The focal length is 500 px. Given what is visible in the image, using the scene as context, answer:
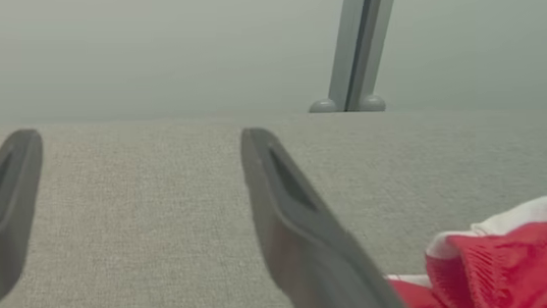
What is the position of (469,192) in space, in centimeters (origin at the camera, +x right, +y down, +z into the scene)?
(12.6, 2.4, 37.2)

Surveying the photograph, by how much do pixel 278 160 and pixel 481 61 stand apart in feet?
2.57

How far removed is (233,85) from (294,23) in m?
0.12

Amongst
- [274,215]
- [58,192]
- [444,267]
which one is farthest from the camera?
[58,192]

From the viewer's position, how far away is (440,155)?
0.41 meters

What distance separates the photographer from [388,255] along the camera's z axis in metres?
0.31

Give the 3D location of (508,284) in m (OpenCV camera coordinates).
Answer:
(0.094, 0.053, 0.237)

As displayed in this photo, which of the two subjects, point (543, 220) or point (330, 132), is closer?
point (543, 220)

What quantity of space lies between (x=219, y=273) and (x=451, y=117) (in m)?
0.29

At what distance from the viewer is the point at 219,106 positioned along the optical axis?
739 millimetres

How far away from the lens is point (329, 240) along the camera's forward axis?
0.268 feet

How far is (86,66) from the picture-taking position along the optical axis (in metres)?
0.66

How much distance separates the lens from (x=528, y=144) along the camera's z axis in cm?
44.5

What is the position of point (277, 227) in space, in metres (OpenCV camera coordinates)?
(0.000, 0.012, 0.087)

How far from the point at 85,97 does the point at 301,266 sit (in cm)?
67.0

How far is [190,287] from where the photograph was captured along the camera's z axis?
26.8 centimetres

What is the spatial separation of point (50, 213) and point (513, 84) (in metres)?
0.75

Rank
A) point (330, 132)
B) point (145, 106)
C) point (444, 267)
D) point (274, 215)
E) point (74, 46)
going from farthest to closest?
point (145, 106)
point (74, 46)
point (330, 132)
point (444, 267)
point (274, 215)

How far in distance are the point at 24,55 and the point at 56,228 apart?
0.44 metres

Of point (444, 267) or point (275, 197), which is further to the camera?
point (444, 267)

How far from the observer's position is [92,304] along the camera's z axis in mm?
247

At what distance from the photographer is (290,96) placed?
771 mm
